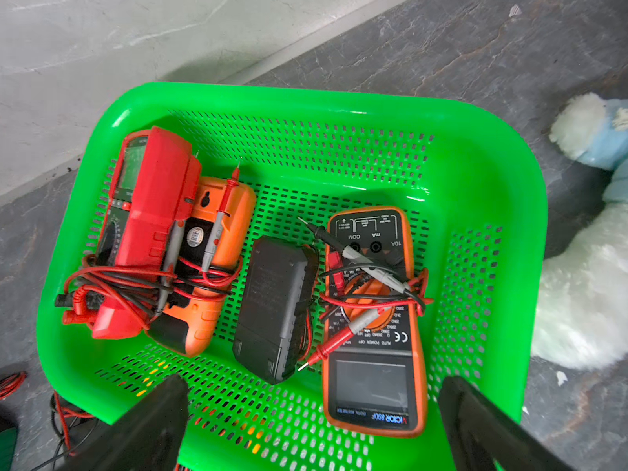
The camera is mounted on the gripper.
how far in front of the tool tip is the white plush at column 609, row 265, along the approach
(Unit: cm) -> 8.7
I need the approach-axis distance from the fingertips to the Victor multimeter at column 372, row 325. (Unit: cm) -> 10.0
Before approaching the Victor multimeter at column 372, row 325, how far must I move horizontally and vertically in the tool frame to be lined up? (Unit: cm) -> 4.2 to the right / 6.9 down
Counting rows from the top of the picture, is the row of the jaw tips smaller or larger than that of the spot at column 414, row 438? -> Smaller.
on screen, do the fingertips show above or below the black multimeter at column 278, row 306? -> Below.
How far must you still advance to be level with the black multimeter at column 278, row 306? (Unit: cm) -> 12.0
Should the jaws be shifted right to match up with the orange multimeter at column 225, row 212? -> No.
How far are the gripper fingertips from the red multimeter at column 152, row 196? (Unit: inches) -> 8.1
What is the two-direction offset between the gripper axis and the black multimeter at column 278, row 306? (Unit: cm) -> 3.8 to the left / 6.9 down
